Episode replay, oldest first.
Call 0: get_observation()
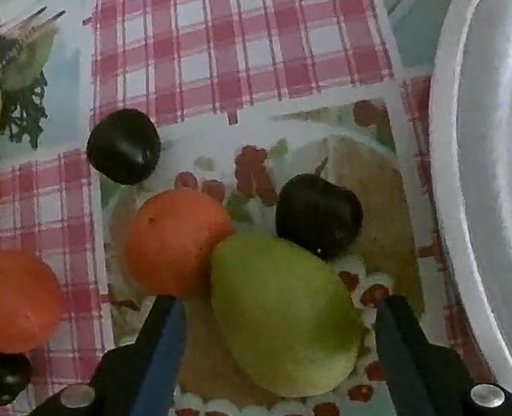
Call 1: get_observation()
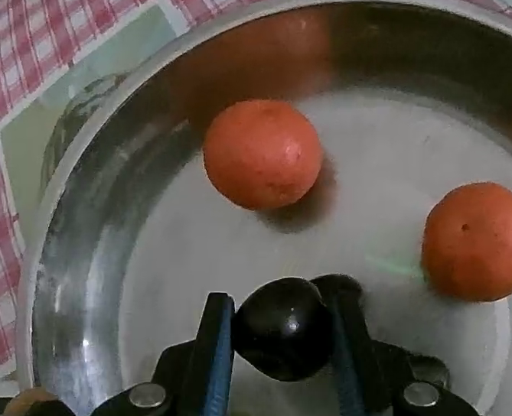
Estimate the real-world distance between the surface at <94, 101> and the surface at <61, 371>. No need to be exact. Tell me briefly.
Looks like 13 centimetres.
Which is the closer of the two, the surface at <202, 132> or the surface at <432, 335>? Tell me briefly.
Closer: the surface at <432, 335>
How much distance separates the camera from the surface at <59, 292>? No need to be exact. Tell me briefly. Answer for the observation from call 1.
The camera is 17 centimetres from the surface at <59, 292>.
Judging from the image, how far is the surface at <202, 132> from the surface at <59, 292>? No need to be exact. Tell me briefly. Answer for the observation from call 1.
Estimated: 8 centimetres.
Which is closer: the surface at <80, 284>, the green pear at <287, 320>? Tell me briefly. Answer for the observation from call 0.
I'd say the green pear at <287, 320>.
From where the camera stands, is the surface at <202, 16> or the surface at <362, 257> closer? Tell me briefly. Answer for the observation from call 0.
The surface at <362, 257> sits closer.
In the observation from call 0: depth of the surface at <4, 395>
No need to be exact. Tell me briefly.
Close to 16 centimetres.
